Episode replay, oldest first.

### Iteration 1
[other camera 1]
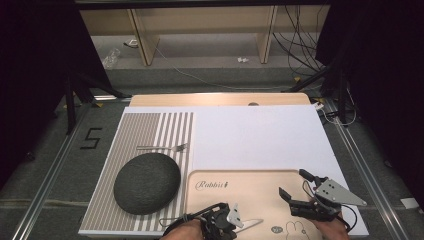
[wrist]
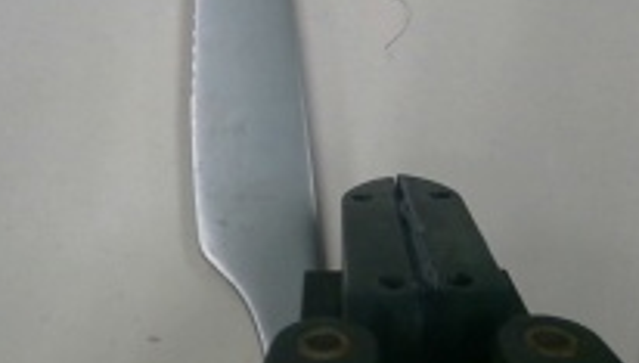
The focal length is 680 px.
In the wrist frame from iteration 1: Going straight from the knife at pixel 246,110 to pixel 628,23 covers 0.080 m.

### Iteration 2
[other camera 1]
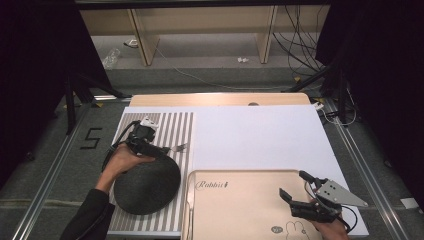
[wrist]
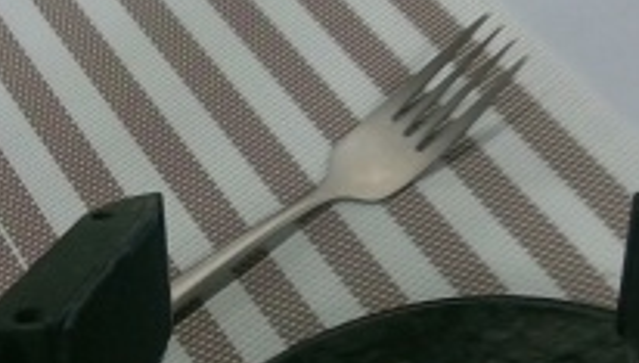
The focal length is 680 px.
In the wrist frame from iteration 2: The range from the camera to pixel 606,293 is 0.184 m.

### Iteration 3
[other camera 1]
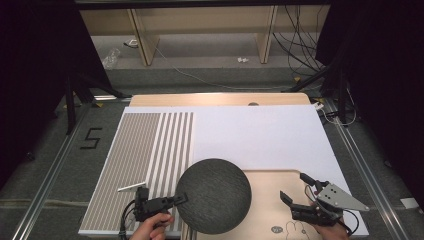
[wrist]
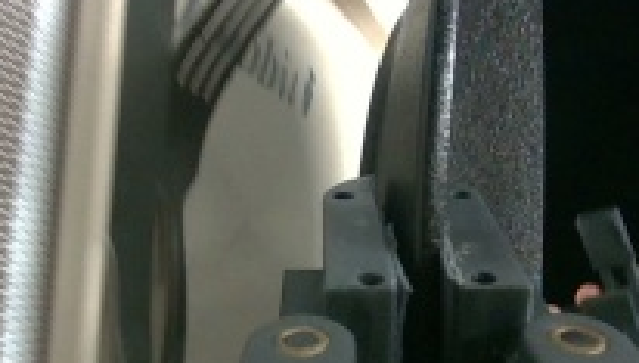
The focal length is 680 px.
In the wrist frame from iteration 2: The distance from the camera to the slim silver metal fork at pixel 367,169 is 0.200 m.
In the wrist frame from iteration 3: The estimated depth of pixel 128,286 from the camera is 0.140 m.
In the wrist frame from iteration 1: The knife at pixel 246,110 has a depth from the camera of 0.126 m.
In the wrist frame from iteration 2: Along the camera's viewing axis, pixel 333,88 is 0.210 m out.
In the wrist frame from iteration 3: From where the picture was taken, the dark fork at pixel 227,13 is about 0.188 m away.
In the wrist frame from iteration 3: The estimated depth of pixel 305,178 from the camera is 0.241 m.
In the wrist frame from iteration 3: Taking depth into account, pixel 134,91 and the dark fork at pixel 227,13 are 0.053 m apart.
